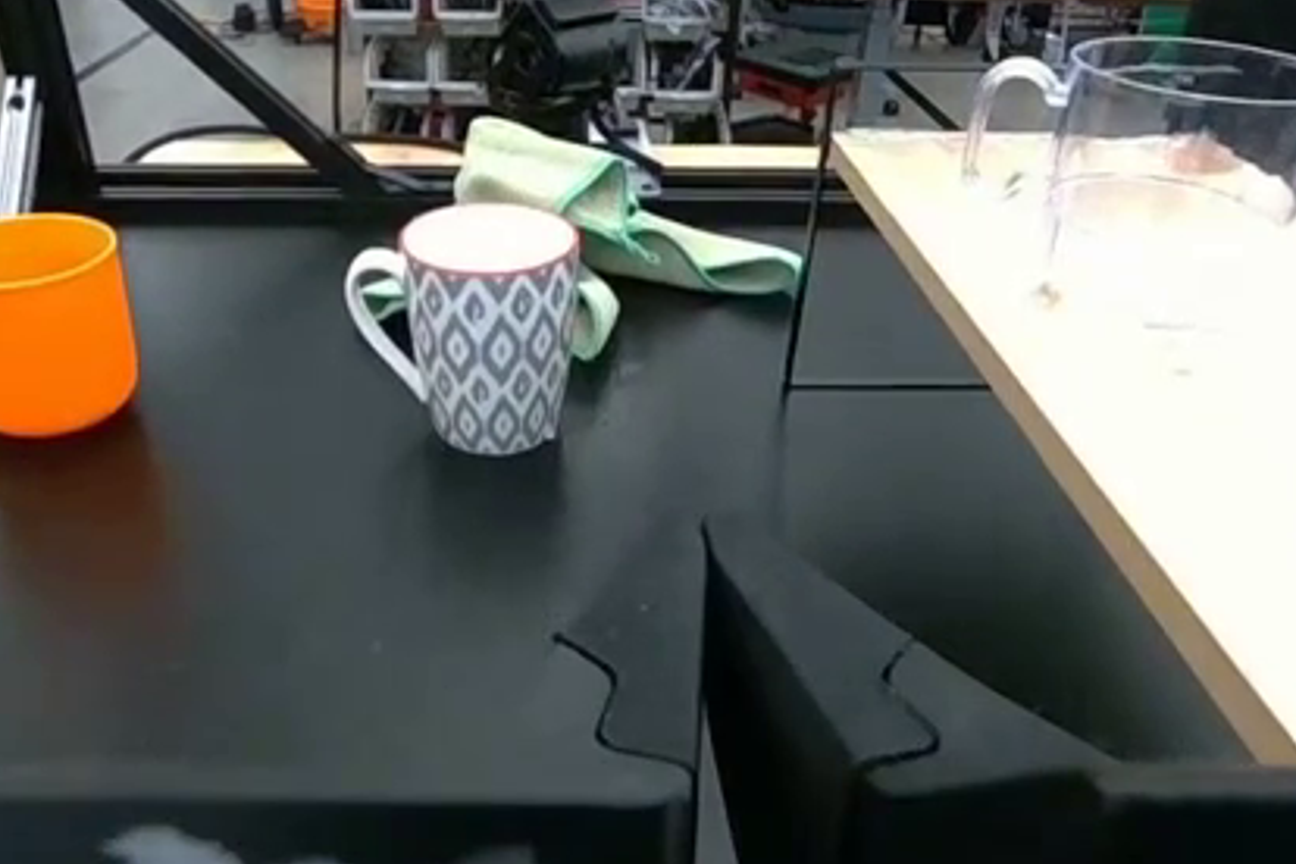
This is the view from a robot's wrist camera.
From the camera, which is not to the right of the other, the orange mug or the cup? The orange mug
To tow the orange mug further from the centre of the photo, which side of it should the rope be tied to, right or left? Left
